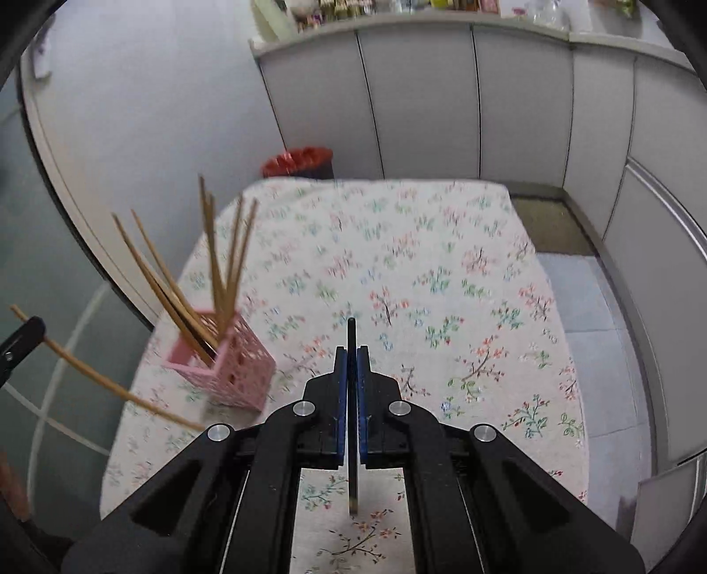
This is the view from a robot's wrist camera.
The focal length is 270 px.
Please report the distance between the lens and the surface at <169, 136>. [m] ~0.489 meters
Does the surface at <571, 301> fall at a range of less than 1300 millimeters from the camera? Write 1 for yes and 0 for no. 1
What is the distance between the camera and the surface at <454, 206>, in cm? ~45.4 centimeters
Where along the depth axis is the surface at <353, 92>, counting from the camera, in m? ~0.807 meters
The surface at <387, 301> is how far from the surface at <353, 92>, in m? ~0.866 meters
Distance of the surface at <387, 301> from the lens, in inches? ~13.6 inches
